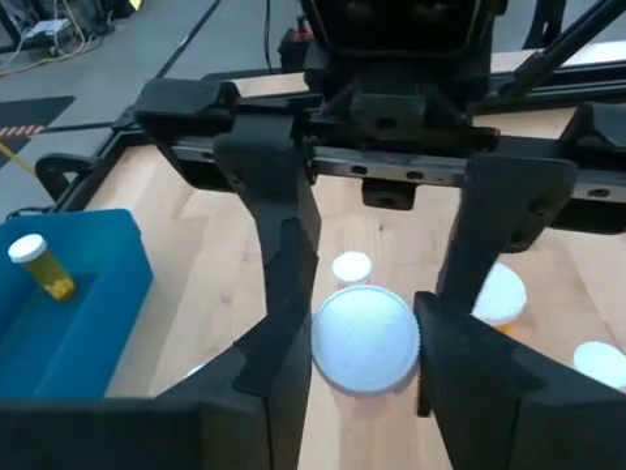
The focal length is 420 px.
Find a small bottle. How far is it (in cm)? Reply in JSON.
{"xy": [29, 252], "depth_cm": 33.4}
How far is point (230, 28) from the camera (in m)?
3.459
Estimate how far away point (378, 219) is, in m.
0.405
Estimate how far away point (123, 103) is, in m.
2.677
